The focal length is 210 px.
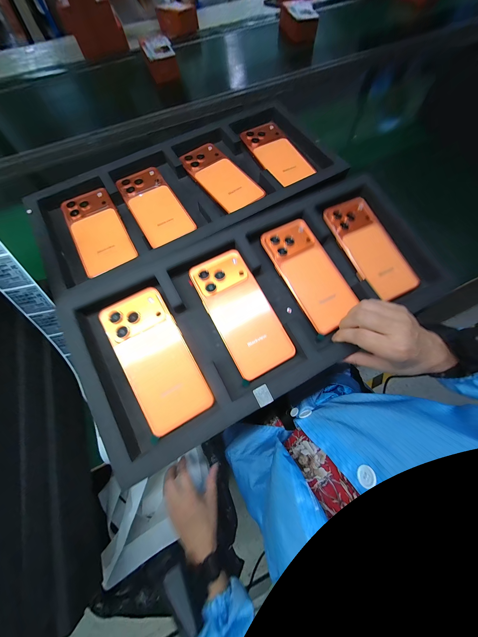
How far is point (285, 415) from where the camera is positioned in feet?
1.43

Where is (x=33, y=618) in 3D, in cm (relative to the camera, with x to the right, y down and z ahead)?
(-21.8, 31.9, 22.0)

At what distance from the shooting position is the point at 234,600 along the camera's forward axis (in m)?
0.28

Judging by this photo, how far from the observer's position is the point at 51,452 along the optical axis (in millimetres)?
293

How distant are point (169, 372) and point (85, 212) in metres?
0.30

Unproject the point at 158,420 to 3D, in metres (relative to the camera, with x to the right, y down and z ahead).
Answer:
(-0.090, 0.115, 0.232)

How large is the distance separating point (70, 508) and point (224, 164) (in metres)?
0.58

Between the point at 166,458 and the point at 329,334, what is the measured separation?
0.24 m

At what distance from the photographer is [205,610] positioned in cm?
28.0

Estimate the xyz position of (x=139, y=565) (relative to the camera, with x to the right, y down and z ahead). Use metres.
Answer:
(-0.202, 0.501, 0.419)

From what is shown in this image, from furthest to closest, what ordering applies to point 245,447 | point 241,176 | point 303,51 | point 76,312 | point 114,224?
point 303,51 > point 245,447 > point 241,176 > point 114,224 > point 76,312

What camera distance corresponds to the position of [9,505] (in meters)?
0.24

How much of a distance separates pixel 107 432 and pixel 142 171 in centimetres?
39.9

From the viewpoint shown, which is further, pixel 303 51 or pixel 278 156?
pixel 303 51

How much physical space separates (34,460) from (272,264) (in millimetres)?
414

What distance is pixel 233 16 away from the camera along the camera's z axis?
1.02 metres

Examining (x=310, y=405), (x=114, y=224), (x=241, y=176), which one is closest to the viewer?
(x=114, y=224)

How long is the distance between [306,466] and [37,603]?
331 millimetres

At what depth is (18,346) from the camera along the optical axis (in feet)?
0.99

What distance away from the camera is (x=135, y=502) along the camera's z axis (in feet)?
1.30

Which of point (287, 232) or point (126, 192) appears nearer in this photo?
point (287, 232)

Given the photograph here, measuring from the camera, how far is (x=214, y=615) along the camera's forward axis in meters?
0.27

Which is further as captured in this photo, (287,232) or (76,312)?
(287,232)
